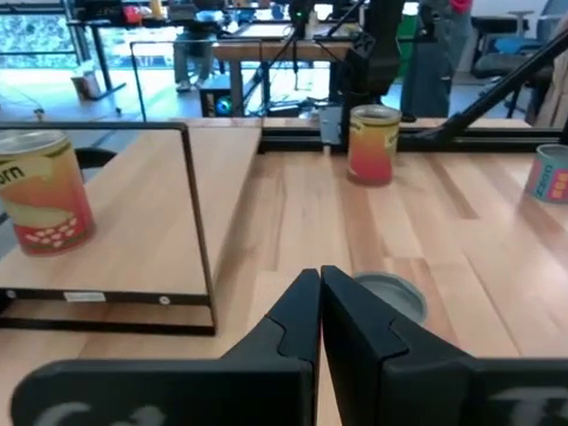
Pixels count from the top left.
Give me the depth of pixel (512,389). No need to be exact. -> 0.04 m
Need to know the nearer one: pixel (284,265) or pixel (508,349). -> pixel (508,349)
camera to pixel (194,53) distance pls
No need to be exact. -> 3.48 m
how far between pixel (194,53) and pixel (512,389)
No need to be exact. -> 3.83 m
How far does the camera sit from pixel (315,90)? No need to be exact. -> 3.24 m
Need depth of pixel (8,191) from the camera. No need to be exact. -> 0.31 m
